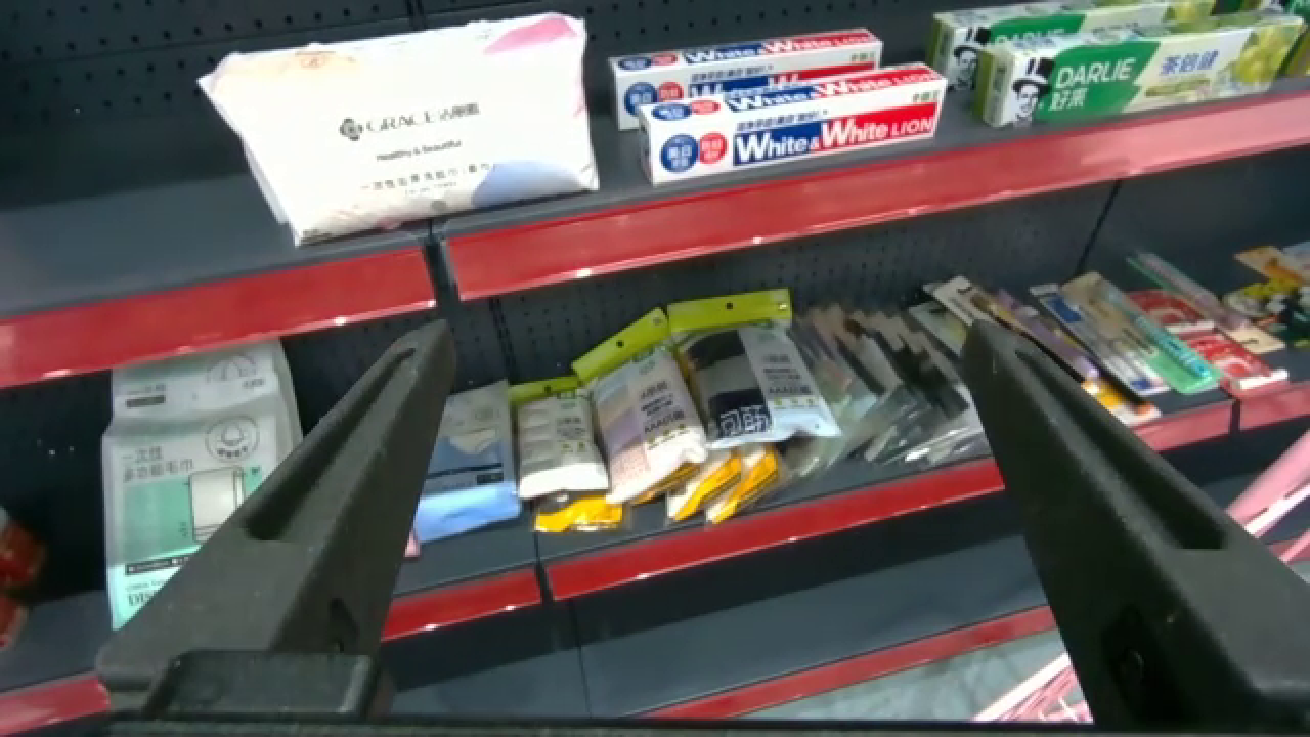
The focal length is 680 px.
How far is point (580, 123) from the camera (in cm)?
42.9
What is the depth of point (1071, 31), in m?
0.548
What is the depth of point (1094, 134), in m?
0.505
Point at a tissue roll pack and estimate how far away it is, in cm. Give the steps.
Location: (412, 125)
Edges: (247, 151), (586, 107)
Span in the image = √((586 - 247)² + (151 - 107)²) = 342 px
Physical span ≈ 19.9 cm
Distance = focal length × physical span / span in the image = 680 × 19.9 / 342 = 39.6 cm
